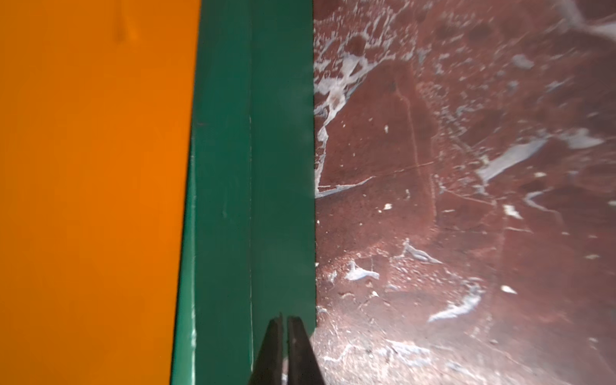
(1) Please report the distance between the lens and the point at (290, 172). Answer in m. Leave out the unit.
Solution: 0.192
(2) Say the depth of the point at (427, 259). Answer in m. Leave out the unit.
Solution: 0.178
(3) I'd like to know how much farther the point at (484, 77) is than the point at (140, 368) from where the camera is. Answer in m. Leave out the unit.
Solution: 0.051
(4) Based on this photo, what's the distance between the point at (592, 88) and the point at (290, 172)? Answer in m. Leave out the unit.
Solution: 0.164
